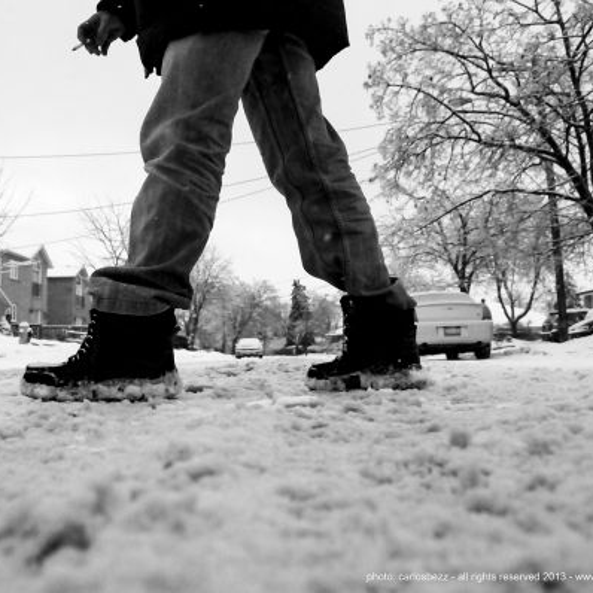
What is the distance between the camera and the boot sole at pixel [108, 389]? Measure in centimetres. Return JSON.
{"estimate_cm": 127.9}
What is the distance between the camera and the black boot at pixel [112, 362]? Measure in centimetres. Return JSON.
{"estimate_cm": 129.7}
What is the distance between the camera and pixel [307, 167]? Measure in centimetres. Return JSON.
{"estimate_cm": 153.2}
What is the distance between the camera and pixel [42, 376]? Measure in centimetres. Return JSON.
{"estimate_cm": 131.4}
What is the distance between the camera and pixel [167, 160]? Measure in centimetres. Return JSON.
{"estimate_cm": 132.9}
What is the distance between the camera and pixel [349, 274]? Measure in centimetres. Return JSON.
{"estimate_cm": 152.0}
